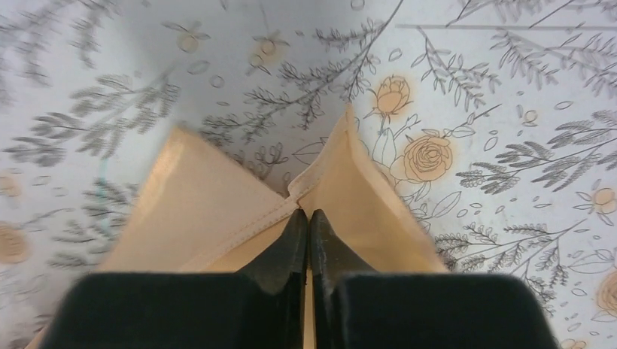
Q: I'd like the distance from the camera to the point at (x=329, y=111). I need it in mm. No need to be exact. Answer in JSON.
A: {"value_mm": 170}
Q: need distance the point at (x=56, y=39) to the point at (x=492, y=58)
I need it in mm. No need to be exact. Answer in JSON.
A: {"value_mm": 219}
Q: Measure how far the point at (x=303, y=83) and the point at (x=213, y=183) are from each other. I need it in mm. No need to be exact. Answer in JSON.
A: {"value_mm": 74}
Q: What's the camera's distance to the point at (x=56, y=39) in mm? No need to be exact. Answer in JSON.
A: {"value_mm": 163}
